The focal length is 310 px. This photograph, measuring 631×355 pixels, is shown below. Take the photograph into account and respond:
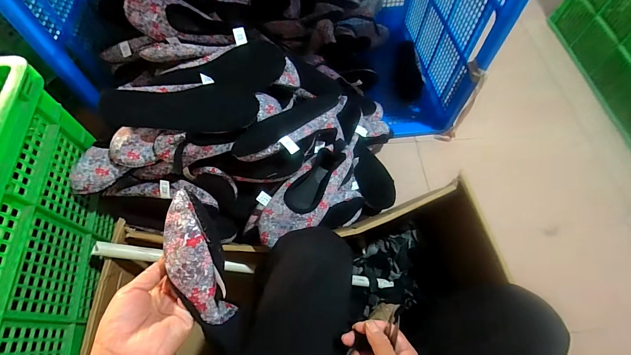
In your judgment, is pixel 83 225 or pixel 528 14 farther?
pixel 528 14

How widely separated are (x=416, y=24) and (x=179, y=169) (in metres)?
1.069

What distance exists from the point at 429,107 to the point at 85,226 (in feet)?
3.523

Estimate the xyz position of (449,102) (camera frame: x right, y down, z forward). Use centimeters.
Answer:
(44.7, -25.0, 104.1)

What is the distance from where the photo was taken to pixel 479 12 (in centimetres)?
83.7

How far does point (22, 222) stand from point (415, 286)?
31.48 inches

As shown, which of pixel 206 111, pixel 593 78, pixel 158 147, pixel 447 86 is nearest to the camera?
pixel 158 147

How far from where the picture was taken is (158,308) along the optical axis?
343 mm

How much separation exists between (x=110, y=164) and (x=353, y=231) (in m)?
0.472

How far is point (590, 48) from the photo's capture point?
1.305 meters

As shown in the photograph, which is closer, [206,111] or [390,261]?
[206,111]

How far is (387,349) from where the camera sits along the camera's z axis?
371 mm

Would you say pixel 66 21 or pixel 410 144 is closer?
pixel 66 21

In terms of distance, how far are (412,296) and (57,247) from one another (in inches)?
29.51

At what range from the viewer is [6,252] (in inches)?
17.00

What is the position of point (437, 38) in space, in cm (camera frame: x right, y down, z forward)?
(42.3, -48.3, 108.2)

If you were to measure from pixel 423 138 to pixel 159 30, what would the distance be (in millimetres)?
836

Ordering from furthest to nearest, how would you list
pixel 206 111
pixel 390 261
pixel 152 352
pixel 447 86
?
pixel 447 86, pixel 390 261, pixel 206 111, pixel 152 352

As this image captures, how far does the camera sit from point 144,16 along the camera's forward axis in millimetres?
678

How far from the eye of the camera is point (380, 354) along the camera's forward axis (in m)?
0.369

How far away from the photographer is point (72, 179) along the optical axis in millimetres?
569

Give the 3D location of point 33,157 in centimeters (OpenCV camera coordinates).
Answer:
(-45.1, -3.2, 49.8)

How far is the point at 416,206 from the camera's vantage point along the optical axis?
638 mm
